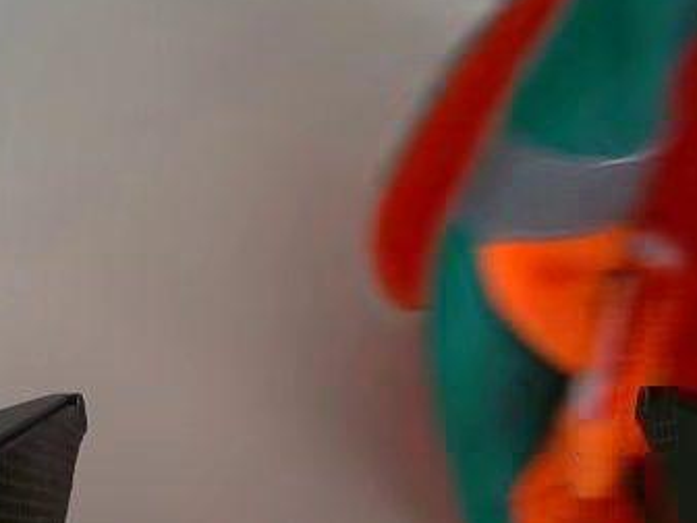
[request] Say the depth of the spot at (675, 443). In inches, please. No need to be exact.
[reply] Somewhere near 4 inches.
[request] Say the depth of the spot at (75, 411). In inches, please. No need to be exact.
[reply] Somewhere near 4 inches.
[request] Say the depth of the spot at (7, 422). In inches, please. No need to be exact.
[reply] Somewhere near 3 inches.
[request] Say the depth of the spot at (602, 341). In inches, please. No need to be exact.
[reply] Somewhere near 5 inches.
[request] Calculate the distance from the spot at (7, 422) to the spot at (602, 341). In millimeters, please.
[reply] Estimated: 92 millimeters.
